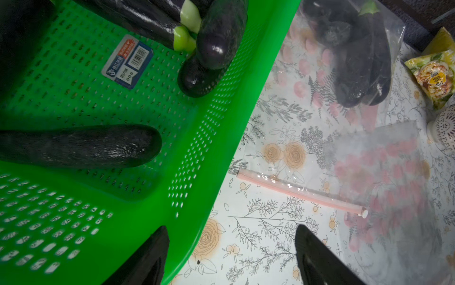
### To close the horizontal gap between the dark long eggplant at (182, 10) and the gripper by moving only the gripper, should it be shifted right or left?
Left.

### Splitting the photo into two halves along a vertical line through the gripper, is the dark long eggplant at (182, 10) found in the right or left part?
Left.

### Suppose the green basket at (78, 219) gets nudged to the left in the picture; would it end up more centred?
No.

